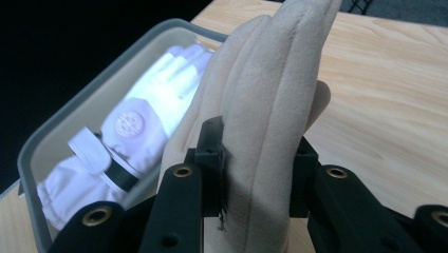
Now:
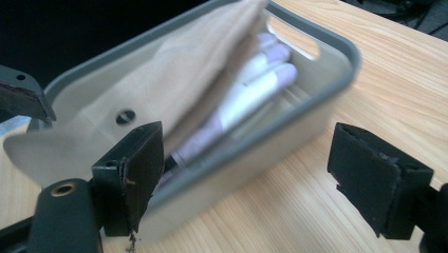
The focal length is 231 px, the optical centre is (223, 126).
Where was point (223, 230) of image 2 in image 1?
hidden
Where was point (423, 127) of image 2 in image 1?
[340, 90]
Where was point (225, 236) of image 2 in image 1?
hidden
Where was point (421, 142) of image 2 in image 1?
[340, 104]
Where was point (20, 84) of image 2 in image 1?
moved
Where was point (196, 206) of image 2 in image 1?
hidden
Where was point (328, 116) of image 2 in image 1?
hidden
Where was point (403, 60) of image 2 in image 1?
hidden
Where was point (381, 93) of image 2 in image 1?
hidden
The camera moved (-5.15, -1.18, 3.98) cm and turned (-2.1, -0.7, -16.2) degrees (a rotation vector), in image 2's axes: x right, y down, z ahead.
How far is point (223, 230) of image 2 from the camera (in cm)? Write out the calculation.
In image 1: hidden, so can't triangulate
Depth ≈ 21.1 cm
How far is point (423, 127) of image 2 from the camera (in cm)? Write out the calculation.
In image 1: (340, 90)
Lens distortion: small
Without the rotation = (340, 90) rotated by (2.1, 0.7, 16.2) degrees = (351, 116)
Parallax in x = 351 − 423 = -72 px
Pixels from centre = 351 − 223 = 128 px
Depth = (focal length × move right − pixels from centre × move ahead) / parallax = (231 × (-5.15) − 128 × 3.98) / (-72) = (-1189.65 − 509.44) / (-72) = -1699.09 / (-72) = 23.6 cm
